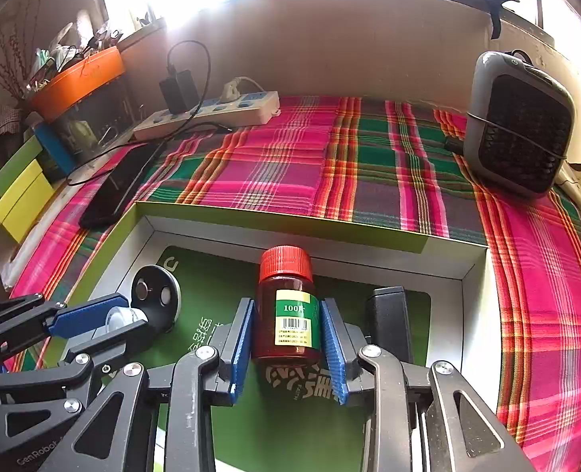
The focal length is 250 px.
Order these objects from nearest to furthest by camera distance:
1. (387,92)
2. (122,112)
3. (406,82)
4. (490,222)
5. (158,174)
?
(490,222) < (158,174) < (406,82) < (387,92) < (122,112)

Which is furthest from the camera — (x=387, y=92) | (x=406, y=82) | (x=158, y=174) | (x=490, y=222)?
(x=387, y=92)

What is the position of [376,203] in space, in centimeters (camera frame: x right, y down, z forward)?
(6.6, -2.5, 18.0)

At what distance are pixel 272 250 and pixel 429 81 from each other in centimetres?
36.0

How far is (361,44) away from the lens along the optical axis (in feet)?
0.882

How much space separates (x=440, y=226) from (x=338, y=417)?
0.145 metres

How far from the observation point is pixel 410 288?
0.127 m

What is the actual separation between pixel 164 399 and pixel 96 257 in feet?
0.417

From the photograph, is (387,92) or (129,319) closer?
(129,319)

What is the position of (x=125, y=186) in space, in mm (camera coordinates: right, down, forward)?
(-193, -59, 236)

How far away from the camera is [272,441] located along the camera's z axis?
8.7 centimetres

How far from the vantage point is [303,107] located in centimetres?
32.2

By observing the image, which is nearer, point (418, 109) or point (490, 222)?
point (490, 222)

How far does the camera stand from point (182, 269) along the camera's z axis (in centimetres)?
15.9

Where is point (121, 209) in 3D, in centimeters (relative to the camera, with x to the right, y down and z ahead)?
(-18.1, -3.0, 21.8)

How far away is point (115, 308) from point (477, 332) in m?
0.199

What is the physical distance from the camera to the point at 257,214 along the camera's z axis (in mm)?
137

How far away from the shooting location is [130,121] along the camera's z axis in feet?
1.472

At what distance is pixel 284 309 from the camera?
0.099 meters

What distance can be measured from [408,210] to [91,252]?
0.294 m

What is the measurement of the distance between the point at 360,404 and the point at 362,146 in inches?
9.09

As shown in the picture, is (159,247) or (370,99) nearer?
(159,247)

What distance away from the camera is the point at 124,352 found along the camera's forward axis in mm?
90
